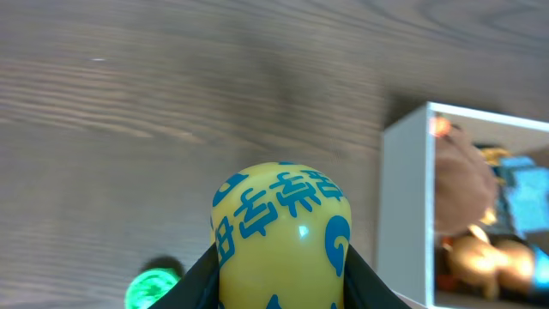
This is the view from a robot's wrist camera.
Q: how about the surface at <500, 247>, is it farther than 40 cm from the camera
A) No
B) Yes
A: A
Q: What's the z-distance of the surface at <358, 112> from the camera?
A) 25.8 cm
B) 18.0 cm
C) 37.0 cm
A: C
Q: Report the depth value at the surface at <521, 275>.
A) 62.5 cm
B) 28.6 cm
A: B
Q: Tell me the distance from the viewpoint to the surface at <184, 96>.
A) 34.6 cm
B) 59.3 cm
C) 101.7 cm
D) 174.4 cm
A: A
